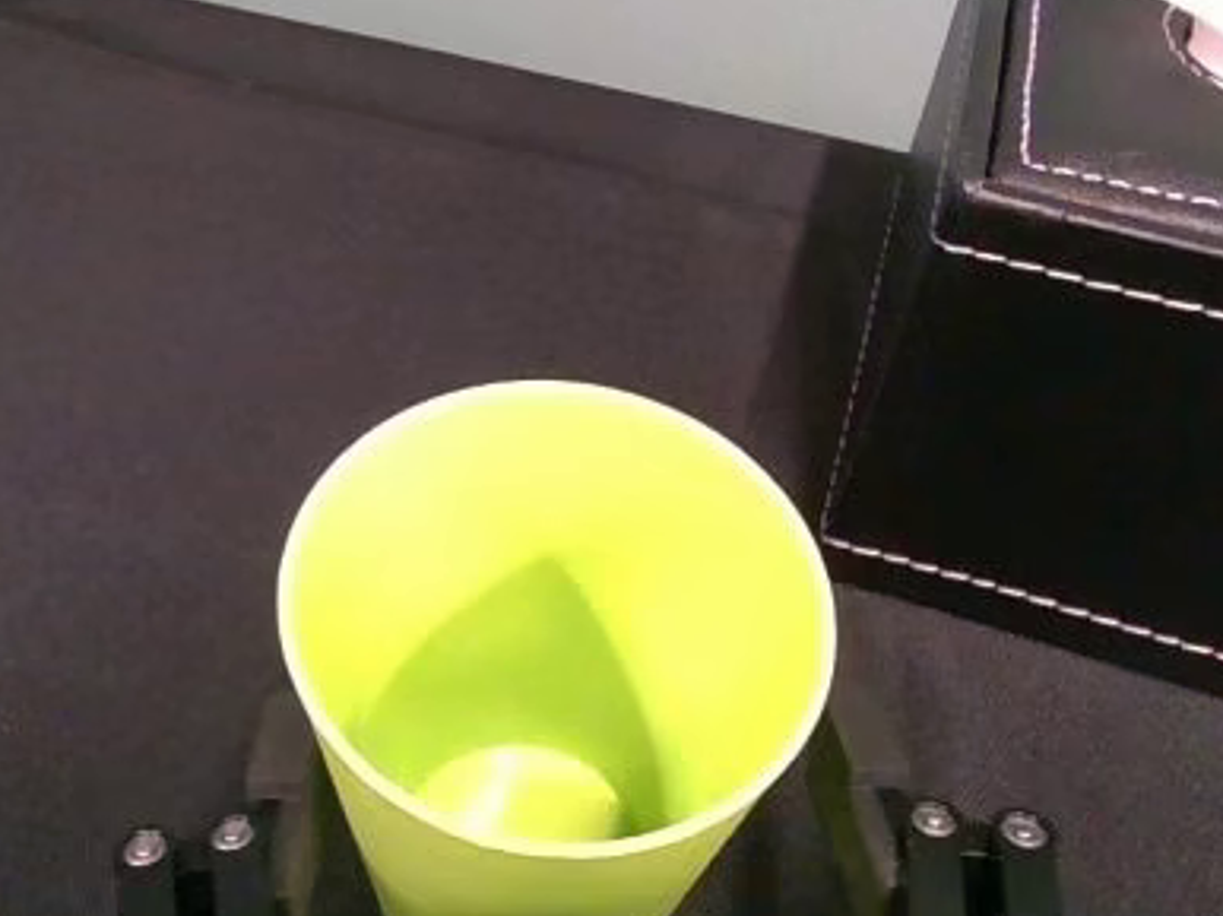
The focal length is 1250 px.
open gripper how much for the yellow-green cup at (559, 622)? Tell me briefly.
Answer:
The physical width of the yellow-green cup at (559, 622) comes out to 6.4 centimeters.
